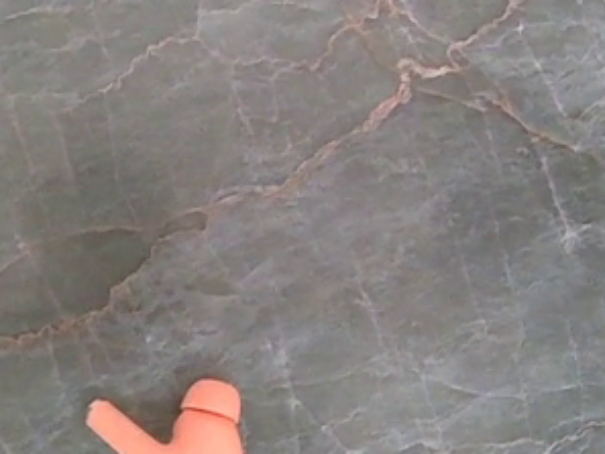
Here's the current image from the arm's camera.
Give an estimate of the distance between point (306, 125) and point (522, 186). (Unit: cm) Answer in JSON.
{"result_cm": 5.2}

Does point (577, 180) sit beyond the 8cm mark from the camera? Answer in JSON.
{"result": true}

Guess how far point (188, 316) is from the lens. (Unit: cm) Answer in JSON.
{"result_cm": 16.5}

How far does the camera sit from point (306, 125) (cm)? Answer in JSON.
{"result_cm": 17.1}

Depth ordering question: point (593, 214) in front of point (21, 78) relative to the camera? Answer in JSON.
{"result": false}

